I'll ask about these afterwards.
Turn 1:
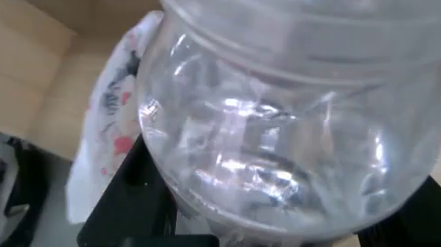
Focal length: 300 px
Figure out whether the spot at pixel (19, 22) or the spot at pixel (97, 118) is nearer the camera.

spot at pixel (97, 118)

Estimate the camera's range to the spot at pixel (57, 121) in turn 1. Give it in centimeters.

71.2

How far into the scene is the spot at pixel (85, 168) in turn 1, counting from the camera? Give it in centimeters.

50.4

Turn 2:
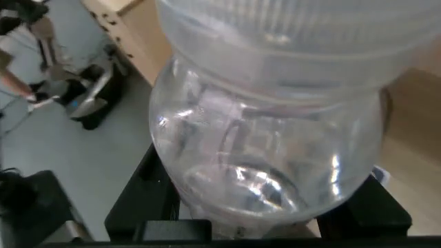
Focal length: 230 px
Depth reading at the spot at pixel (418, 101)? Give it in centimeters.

44.4

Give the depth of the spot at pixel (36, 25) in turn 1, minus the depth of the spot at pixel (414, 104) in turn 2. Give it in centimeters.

29.3

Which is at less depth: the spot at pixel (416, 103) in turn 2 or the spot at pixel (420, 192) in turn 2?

spot at pixel (420, 192) in turn 2

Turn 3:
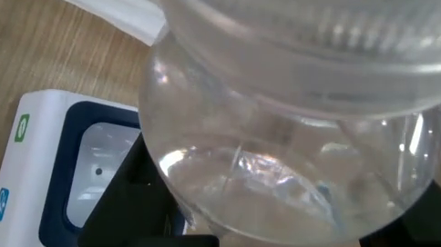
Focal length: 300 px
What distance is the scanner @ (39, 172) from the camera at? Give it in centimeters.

17.1

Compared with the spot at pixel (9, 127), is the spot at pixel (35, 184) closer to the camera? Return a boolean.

true

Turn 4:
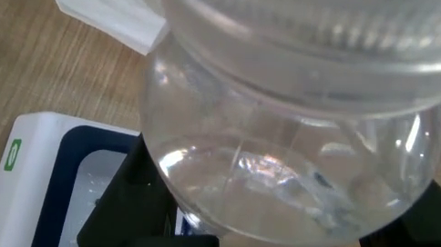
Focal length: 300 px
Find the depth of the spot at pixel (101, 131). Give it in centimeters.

16.8

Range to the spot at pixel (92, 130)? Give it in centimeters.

16.5

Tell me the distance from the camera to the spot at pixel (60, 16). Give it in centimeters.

20.8

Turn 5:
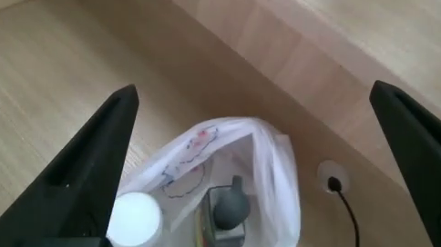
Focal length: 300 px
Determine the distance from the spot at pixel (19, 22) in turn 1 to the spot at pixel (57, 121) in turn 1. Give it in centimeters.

26.1

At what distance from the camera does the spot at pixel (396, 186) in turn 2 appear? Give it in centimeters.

39.7

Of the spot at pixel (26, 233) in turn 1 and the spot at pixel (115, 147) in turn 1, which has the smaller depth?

spot at pixel (115, 147) in turn 1

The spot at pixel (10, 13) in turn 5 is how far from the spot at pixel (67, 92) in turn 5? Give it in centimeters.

16.8

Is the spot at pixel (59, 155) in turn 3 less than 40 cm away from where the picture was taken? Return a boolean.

true

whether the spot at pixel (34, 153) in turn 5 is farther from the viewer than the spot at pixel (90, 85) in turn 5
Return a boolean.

false

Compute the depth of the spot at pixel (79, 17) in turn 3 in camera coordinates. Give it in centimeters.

23.5

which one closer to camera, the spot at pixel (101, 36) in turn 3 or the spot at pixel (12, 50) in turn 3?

spot at pixel (12, 50) in turn 3

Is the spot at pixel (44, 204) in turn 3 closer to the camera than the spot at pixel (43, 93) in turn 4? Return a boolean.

true

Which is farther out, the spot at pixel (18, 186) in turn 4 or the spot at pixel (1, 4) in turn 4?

spot at pixel (1, 4) in turn 4

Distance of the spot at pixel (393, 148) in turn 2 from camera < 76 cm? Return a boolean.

true

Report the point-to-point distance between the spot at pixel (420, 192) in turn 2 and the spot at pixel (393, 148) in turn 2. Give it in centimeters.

8.4

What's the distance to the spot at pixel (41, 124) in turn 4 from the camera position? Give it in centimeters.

15.7

